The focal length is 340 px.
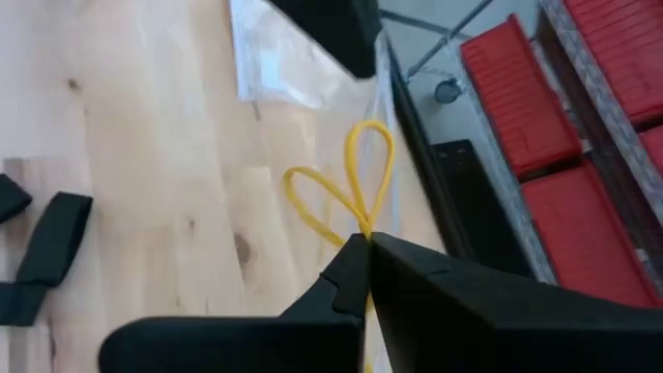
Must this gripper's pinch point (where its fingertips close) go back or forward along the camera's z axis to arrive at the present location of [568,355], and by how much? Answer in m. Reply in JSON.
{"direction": "back", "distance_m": 0.074}

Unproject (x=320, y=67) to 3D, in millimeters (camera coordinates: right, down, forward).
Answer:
(-15, -138, 383)

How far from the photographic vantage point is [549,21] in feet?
3.292

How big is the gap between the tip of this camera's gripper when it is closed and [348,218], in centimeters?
21.6

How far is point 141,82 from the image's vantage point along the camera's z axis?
271 mm

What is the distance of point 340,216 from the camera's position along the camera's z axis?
321 millimetres

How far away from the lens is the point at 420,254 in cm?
8.1

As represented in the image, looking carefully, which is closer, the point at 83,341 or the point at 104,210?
the point at 83,341

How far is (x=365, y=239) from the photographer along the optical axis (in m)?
0.099

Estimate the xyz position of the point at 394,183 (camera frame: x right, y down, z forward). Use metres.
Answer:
(0.067, -0.006, 0.373)

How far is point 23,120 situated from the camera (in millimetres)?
221

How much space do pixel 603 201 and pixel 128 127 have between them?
1210 mm

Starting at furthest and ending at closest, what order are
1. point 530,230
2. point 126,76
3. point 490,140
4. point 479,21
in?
point 479,21, point 490,140, point 530,230, point 126,76

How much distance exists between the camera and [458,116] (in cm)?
181.4

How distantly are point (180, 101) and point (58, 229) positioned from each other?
5.30 inches

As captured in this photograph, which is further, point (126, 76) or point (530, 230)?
point (530, 230)

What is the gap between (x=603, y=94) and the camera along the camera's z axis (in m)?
0.884

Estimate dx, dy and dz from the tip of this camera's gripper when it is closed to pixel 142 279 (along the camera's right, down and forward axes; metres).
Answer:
(-0.138, 0.042, 0.113)

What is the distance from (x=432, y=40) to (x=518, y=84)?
3.303 ft

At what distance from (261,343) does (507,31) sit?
1.424m

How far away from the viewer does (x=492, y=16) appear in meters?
1.299

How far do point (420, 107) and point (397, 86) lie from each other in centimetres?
135.5

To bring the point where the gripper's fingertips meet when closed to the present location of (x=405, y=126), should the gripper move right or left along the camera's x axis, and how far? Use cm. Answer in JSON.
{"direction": "right", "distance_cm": 7.7}

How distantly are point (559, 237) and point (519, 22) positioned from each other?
754mm

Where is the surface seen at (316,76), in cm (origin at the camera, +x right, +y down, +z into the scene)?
(-1.9, -12.6, 37.4)

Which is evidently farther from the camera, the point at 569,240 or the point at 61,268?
the point at 569,240

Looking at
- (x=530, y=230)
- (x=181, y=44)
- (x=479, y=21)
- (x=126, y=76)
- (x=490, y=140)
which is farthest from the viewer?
(x=479, y=21)
